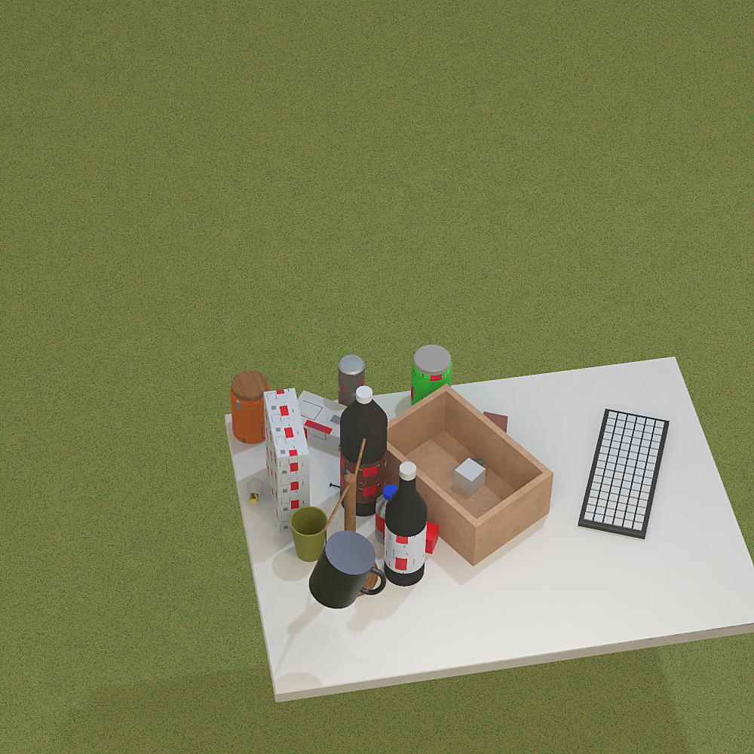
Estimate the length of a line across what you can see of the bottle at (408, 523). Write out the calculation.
Physical size ≈ 7.4 cm
Edge pixels: (385, 523), (426, 524)
Size in pixels = √((426 − 385)² + (524 − 523)²) = 41 px
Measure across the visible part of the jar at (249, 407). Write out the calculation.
Physical size ≈ 6.3 cm
Edge pixels: (231, 407), (263, 407)
Size in pixels = 263 − 231 = 32 px
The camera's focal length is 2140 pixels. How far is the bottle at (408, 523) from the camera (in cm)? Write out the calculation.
Depth = focal length × physical size ÷ size in pixels = 2140 × 7.4 ÷ 41 = 386.2 cm
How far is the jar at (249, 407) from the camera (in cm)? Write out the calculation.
Depth = focal length × physical size ÷ size in pixels = 2140 × 6.3 ÷ 32 = 421.3 cm
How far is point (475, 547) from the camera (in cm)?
400.0
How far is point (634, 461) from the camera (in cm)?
420.1
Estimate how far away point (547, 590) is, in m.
4.01
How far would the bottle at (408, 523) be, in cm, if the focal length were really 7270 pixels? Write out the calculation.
Depth = focal length × physical size ÷ size in pixels = 7270 × 7.4 ÷ 41 = 1312.1 cm
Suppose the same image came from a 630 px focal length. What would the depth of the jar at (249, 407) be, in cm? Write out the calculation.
Depth = focal length × physical size ÷ size in pixels = 630 × 6.3 ÷ 32 = 124.0 cm
